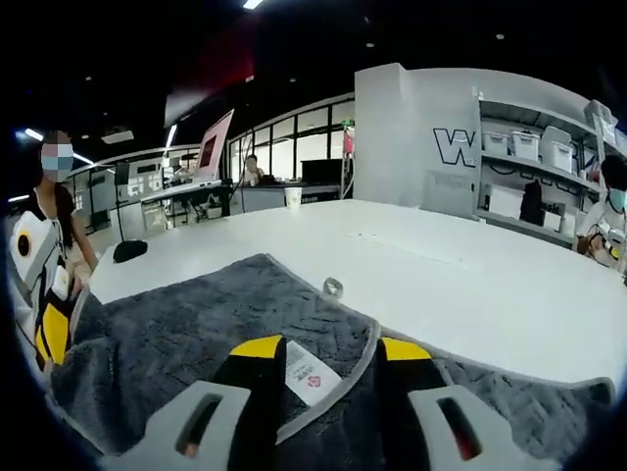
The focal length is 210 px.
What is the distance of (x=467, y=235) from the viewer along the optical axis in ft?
1.67

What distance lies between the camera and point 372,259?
338 mm

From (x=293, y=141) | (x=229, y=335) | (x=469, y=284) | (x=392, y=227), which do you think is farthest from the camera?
(x=293, y=141)

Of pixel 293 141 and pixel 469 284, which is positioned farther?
pixel 293 141

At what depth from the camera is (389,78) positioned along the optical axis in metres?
1.95

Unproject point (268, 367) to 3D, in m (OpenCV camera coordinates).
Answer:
(-0.023, 0.049, 0.071)

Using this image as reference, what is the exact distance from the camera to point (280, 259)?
331 mm

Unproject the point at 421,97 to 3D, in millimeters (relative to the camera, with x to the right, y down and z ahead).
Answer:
(1233, -1893, 1922)

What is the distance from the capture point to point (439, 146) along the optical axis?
6.653 ft

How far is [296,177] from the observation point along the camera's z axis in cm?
454.9

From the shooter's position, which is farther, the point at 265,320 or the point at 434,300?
the point at 434,300

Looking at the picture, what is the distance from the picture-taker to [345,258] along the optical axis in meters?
0.34

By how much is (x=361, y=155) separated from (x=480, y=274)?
2.63 metres

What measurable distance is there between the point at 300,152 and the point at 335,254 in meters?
4.49

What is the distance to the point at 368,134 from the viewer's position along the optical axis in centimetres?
241.9

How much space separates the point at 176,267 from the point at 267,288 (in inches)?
7.61

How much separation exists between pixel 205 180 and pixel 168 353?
2.118 feet
